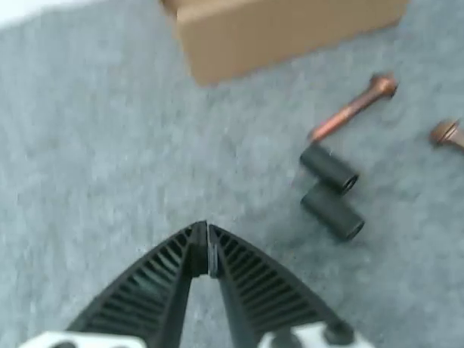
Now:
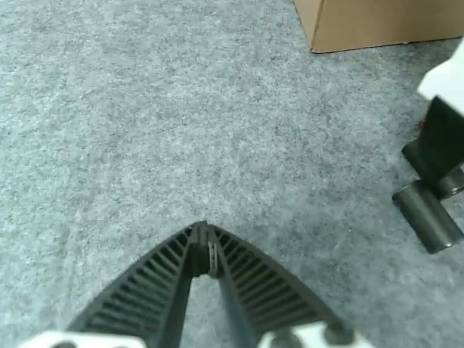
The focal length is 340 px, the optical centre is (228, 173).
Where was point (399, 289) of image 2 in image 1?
[327, 281]
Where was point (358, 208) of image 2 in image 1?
[277, 222]
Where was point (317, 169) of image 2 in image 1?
[234, 200]
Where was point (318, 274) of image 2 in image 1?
hidden
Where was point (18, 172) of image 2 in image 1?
out of view
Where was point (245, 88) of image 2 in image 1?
[157, 147]
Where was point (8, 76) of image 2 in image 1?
out of view
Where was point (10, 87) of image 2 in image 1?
out of view
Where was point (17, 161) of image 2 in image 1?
out of view
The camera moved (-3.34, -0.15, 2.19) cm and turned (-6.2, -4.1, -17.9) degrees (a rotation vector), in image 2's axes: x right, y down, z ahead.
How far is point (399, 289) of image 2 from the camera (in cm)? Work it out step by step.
In image 1: (327, 281)
Lens distortion: small
With the camera's turn undone = (327, 281) rotated by (6.2, 4.1, 17.9) degrees = (318, 272)
Disparity in x = 318 − 399 = -81 px
Pixels from centre = 318 − 228 = 90 px
Depth = (focal length × move right − pixels from centre × move ahead) ÷ disparity = (340 × (-3.34) − 90 × 2.19) ÷ (-81) = (-1135.6 − 197.1) ÷ (-81) = -1332.7 ÷ (-81) = 16.5 cm
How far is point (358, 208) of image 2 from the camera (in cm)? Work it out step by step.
In image 1: (277, 222)
Lens distortion: small
With the camera's turn undone = (277, 222) rotated by (6.2, 4.1, 17.9) degrees = (289, 202)
Disparity in x = 289 − 358 = -69 px
Pixels from centre = 289 − 228 = 61 px
Depth = (focal length × move right − pixels from centre × move ahead) ÷ disparity = (340 × (-3.34) − 61 × 2.19) ÷ (-69) = (-1135.6 − 133.59) ÷ (-69) = -1269.19 ÷ (-69) = 18.4 cm
